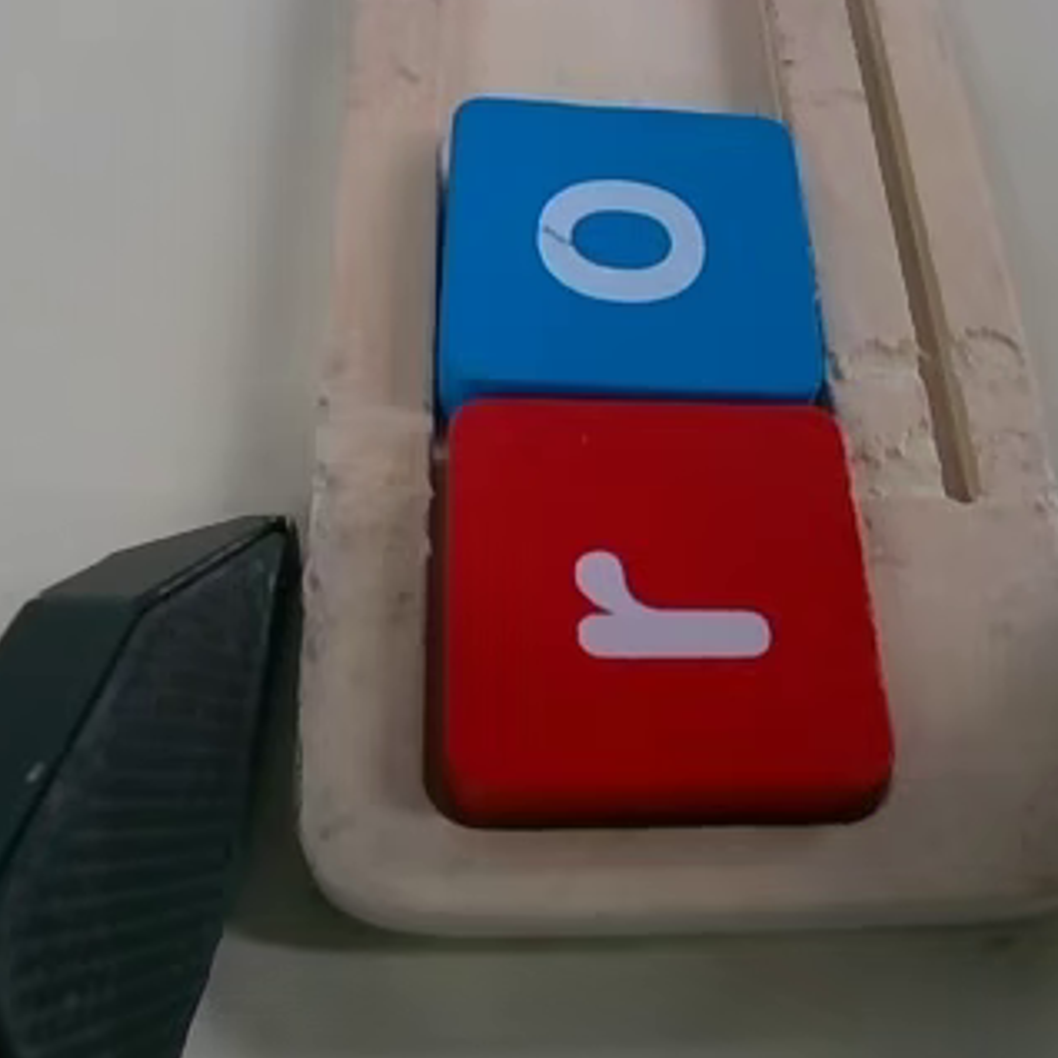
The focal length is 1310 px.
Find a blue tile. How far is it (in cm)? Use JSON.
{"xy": [623, 244], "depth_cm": 10.4}
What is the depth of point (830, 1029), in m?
0.10
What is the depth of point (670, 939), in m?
0.10
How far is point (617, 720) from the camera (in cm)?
8.5
